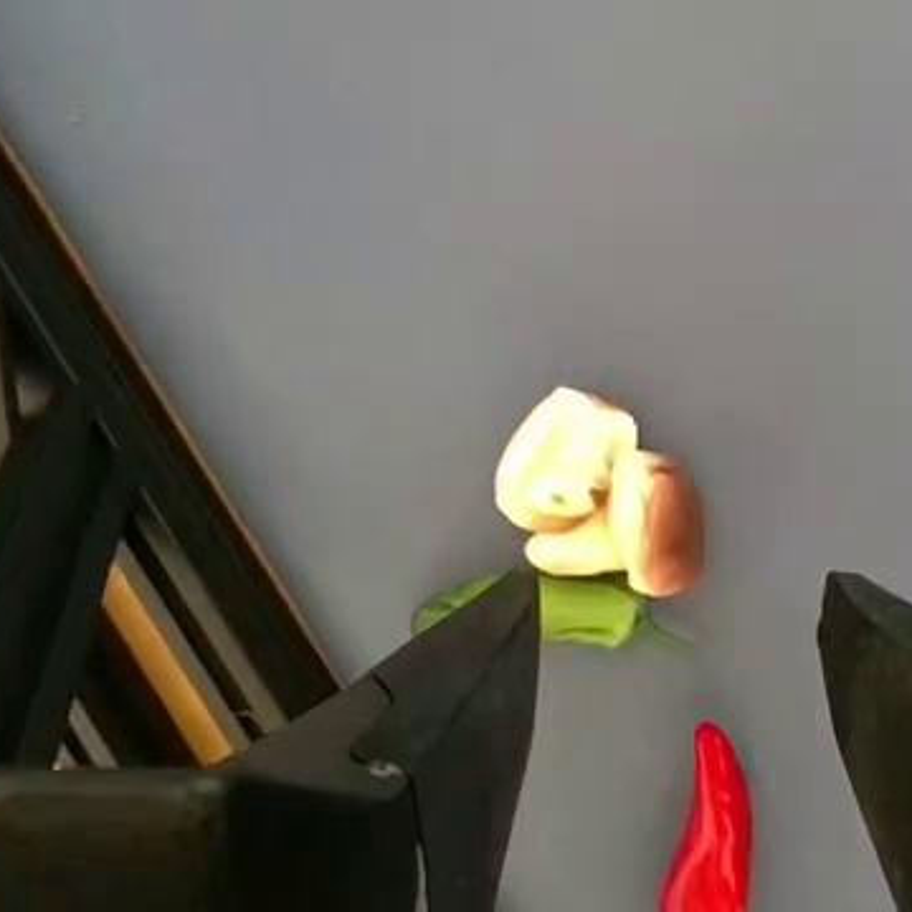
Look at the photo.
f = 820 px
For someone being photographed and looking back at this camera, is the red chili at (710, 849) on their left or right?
left
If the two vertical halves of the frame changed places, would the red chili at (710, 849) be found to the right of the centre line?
no
